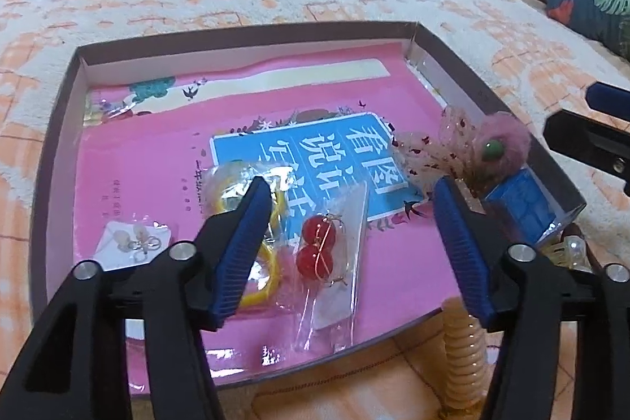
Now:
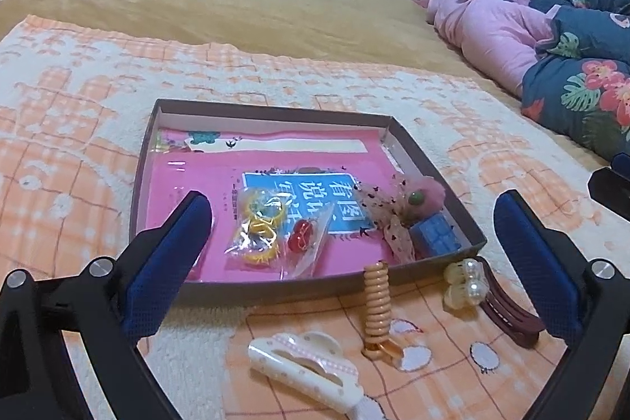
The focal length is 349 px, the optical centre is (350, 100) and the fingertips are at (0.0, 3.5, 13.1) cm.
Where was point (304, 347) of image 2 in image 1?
out of view
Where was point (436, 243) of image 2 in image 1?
[525, 219]
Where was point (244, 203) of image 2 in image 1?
[215, 194]
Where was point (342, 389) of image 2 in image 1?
out of view
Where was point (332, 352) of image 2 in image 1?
out of view
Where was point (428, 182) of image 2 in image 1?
[505, 122]
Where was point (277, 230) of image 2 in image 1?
[274, 236]
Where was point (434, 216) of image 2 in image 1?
[518, 176]
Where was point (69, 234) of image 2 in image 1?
out of view
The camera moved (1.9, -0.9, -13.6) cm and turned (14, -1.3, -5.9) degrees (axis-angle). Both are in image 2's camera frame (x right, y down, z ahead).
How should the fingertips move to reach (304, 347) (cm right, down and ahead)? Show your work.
In image 1: out of view, so can't triangulate
Depth: about 17.5 cm
Right of the camera: about -2.8 cm
Down from the camera: about 15.4 cm
Offset = (right, down, depth) - fingertips = (-2.8, 15.4, 17.5) - (0.0, 3.5, 13.1) = (-2.8, 11.9, 4.4) cm
Would closing now pinch that exact spot? no
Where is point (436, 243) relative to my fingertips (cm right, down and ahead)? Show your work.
In image 1: (525, 219)
Lens distortion: large, but it mostly cancels out here
With the camera's turn undone = (525, 219) rotated by (-14, 1.3, 5.9) degrees = (540, 349)
Disparity in y = 349 - 243 = 106 px
Pixels from centre = 349 - 100 = 249 px
Depth = (focal length * move down - pixels from centre * move ahead) / disparity = (349 * (-0.9) - 249 * (-13.6)) / 106 = (-314.1 - (-3386.4)) / 106 = 3072.3 / 106 = 29.0 cm
Right of the camera: about 7.8 cm
Down from the camera: about 13.0 cm
Offset = (right, down, depth) - fingertips = (7.8, 13.0, 29.0) - (0.0, 3.5, 13.1) = (7.8, 9.5, 15.9) cm
Would closing now pinch that exact spot? no
